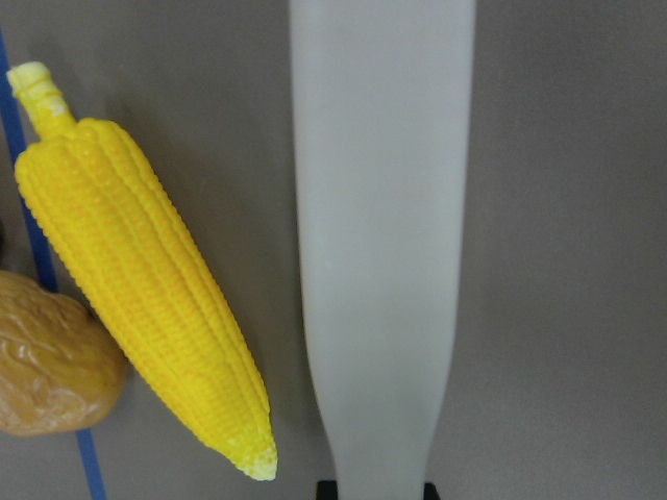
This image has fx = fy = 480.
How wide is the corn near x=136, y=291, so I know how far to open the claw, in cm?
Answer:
4.8 cm
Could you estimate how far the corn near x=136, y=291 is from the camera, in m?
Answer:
0.194 m
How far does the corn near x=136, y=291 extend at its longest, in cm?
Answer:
21.1 cm
